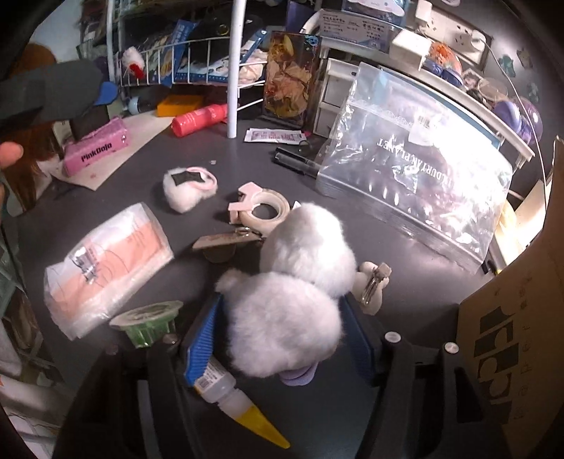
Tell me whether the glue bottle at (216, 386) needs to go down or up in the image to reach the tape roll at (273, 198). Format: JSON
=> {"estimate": "up"}
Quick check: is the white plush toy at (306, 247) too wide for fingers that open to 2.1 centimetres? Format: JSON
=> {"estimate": true}
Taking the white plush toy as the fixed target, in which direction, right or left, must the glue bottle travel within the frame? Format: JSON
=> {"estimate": "right"}
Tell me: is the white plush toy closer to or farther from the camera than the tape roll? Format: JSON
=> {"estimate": "closer"}
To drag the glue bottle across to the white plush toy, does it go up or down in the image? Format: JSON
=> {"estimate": "up"}
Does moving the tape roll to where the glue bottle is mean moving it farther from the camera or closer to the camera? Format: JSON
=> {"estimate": "closer"}
